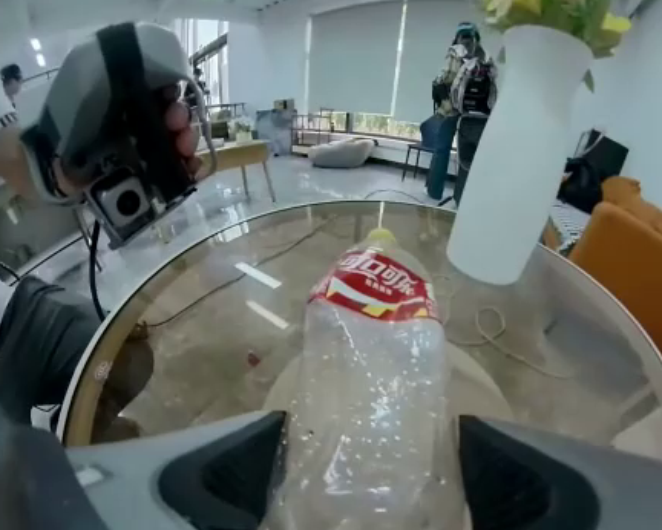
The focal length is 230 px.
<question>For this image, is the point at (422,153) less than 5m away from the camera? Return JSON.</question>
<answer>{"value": true}</answer>
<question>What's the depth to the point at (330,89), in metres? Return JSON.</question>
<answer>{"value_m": 3.67}</answer>
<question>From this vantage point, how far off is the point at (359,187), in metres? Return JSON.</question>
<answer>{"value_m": 2.34}</answer>
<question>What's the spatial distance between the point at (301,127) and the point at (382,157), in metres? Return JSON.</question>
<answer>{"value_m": 1.78}</answer>
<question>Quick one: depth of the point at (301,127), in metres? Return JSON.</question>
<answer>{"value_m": 4.14}</answer>
